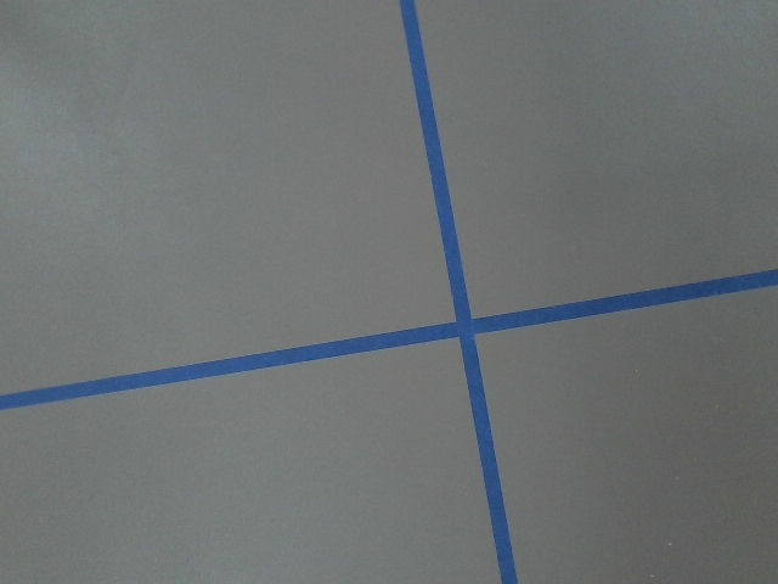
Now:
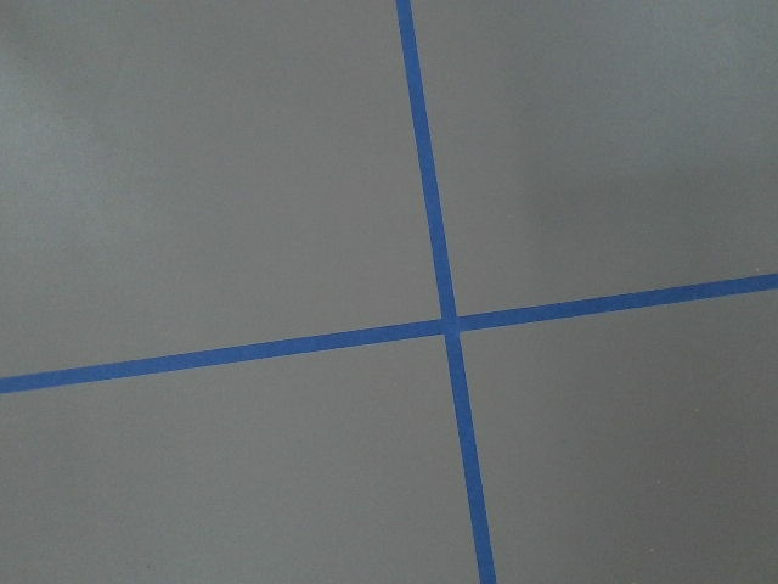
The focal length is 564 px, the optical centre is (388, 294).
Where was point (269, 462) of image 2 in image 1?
[293, 465]
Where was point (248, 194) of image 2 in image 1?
[260, 203]
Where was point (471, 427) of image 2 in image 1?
[487, 428]
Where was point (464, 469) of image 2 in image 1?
[482, 468]
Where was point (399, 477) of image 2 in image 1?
[418, 477]
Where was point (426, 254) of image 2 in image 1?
[438, 258]
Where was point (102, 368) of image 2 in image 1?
[130, 379]
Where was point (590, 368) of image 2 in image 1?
[606, 366]
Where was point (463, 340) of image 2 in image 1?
[479, 342]
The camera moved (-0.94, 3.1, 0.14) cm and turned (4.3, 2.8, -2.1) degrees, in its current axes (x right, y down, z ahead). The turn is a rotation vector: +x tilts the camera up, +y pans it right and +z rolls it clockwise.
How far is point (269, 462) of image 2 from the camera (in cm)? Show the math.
In image 1: (293, 465)
Lens distortion: small
Corrected for the turn = (293, 465) rotated by (-4.3, -2.8, 2.1) degrees = (254, 510)
Shift in y = 510 − 462 = 48 px
Pixels from centre = 510 − 294 = 216 px
Depth = (focal length × move down − pixels from centre × move ahead) ÷ shift = (564 × 3.1 − 216 × 0.14) ÷ 48 = (1748.4 − 30.24) ÷ 48 = 1718.16 ÷ 48 = 35.8 cm
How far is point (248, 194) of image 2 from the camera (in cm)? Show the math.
In image 1: (260, 203)
Lens distortion: small
Corrected for the turn = (260, 203) rotated by (-4.3, -2.8, 2.1) degrees = (235, 240)
Shift in y = 240 − 194 = 46 px
Pixels from centre = 240 − 294 = -54 px
Depth = (focal length × move down − pixels from centre × move ahead) ÷ shift = (564 × 3.1 − (-54) × 0.14) ÷ 46 = (1748.4 − (-7.56)) ÷ 46 = 1755.96 ÷ 46 = 38.2 cm
